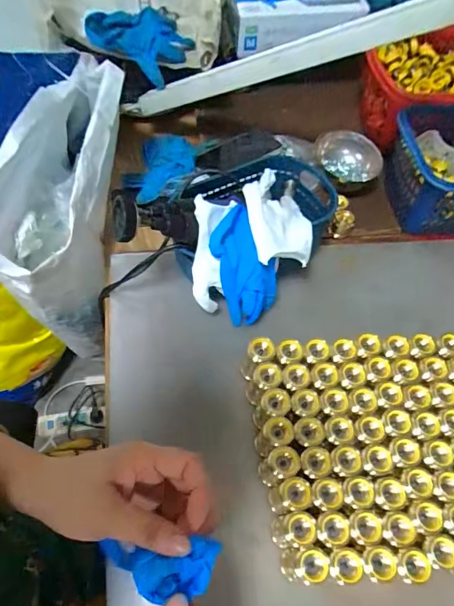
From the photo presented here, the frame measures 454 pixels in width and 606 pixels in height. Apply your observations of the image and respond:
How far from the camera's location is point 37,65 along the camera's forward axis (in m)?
0.573

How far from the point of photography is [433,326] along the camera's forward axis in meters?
0.578

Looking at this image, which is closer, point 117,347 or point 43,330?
point 117,347

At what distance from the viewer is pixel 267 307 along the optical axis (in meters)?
0.536

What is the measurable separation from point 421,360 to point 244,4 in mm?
668

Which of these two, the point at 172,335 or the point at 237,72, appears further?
the point at 237,72

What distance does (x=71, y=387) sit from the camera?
102.1 cm

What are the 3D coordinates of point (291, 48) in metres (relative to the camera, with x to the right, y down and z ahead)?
(0.081, -0.313, 0.563)

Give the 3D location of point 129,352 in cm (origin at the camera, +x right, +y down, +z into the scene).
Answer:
(-13.5, 7.6, 51.7)

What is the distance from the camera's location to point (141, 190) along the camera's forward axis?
66.5 cm

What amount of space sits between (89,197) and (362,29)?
0.377 metres

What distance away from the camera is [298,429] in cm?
39.3

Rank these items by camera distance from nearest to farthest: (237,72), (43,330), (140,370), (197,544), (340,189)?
(197,544)
(140,370)
(237,72)
(340,189)
(43,330)

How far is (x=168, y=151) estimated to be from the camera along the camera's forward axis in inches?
27.60

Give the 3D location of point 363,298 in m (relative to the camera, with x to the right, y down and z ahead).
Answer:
(0.200, 0.004, 0.581)

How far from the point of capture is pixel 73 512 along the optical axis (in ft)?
0.684

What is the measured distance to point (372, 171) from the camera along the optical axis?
0.680m

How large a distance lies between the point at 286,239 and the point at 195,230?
0.109m

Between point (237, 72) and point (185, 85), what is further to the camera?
point (185, 85)

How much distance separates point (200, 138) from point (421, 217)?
1.368 feet

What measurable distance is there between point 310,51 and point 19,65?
0.376 metres

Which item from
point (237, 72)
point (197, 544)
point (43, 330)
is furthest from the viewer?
point (43, 330)

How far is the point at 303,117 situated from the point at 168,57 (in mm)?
297
